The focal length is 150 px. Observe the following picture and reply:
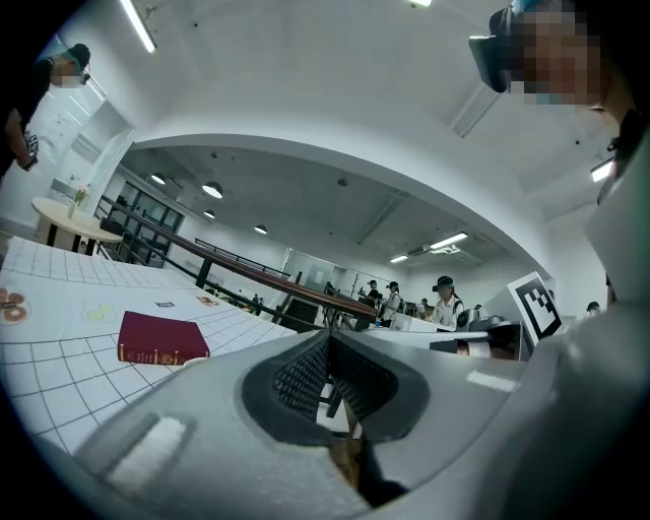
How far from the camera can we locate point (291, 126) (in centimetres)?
122.7

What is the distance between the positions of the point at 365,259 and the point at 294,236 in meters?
2.67

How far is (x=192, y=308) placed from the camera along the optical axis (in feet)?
1.71

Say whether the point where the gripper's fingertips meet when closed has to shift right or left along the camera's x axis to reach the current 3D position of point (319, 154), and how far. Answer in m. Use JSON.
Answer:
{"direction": "left", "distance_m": 0.084}

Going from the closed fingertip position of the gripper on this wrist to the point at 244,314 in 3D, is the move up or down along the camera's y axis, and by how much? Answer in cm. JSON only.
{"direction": "down", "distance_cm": 26.0}

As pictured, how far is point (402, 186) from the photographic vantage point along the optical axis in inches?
50.45

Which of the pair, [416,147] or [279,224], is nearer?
[416,147]

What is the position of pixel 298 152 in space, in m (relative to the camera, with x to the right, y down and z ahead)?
(-0.285, -1.006, 1.302)

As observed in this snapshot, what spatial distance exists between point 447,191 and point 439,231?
307.0 cm

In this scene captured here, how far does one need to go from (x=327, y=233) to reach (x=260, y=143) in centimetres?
418.5

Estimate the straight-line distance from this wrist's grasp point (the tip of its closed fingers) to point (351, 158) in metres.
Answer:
1.44

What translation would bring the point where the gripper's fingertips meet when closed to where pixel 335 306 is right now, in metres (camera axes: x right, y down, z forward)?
(0.046, 0.280, 0.888)

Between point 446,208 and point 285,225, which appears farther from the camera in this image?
point 285,225

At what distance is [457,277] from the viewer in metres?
3.83

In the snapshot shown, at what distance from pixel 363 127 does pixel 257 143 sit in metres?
1.09

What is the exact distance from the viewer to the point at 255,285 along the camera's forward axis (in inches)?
230.72

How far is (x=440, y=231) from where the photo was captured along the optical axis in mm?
3557

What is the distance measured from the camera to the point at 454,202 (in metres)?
1.17

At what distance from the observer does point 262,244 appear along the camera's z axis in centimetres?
538.6

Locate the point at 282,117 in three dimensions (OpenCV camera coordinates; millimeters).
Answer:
(-476, -1487, 1260)

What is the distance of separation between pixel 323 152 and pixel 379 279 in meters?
4.84

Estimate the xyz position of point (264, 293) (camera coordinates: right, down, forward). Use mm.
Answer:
(-2528, 1460, 5798)

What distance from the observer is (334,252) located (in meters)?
5.33

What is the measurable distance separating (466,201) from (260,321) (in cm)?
199.2

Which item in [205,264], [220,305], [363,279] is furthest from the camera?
[363,279]

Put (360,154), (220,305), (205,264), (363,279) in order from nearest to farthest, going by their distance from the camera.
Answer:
(220,305)
(205,264)
(360,154)
(363,279)

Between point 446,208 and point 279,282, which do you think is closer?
point 279,282
